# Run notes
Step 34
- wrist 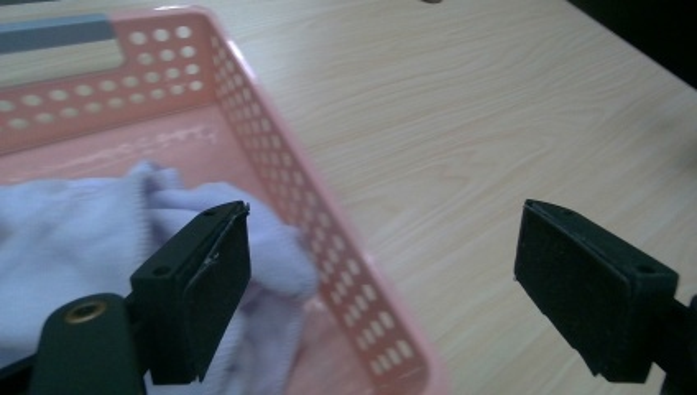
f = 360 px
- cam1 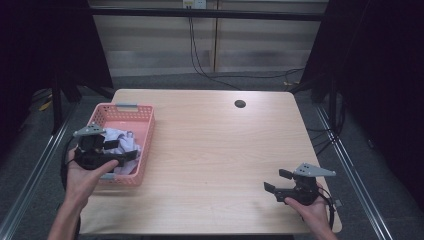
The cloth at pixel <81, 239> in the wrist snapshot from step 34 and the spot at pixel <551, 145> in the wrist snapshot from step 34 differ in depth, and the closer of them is the cloth at pixel <81, 239> in the wrist snapshot from step 34.
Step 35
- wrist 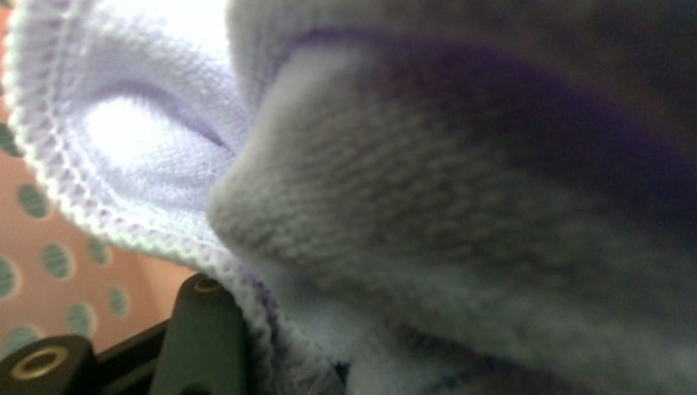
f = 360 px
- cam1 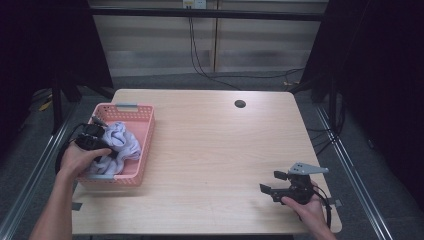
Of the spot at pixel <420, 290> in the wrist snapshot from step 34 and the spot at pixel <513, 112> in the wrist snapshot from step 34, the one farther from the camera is the spot at pixel <513, 112> in the wrist snapshot from step 34.
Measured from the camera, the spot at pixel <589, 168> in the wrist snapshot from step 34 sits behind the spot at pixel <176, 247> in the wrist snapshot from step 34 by 290mm.
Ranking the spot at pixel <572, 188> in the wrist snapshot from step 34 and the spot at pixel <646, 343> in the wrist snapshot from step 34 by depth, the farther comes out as the spot at pixel <572, 188> in the wrist snapshot from step 34.
